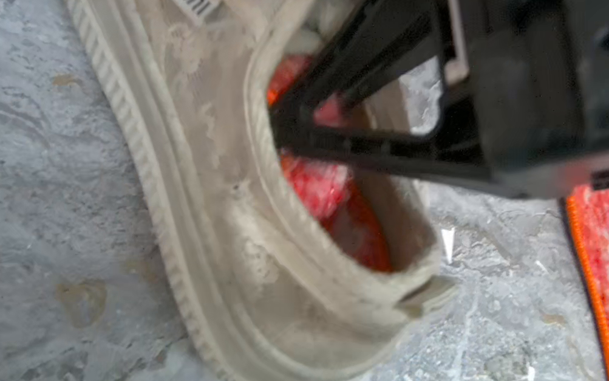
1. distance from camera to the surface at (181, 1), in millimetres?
148mm
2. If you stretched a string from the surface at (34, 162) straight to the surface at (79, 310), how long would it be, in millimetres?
49mm
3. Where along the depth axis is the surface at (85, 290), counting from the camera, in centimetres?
15.9cm
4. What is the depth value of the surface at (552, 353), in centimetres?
23.1cm
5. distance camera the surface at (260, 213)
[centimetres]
12.0cm
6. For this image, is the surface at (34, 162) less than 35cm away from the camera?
yes
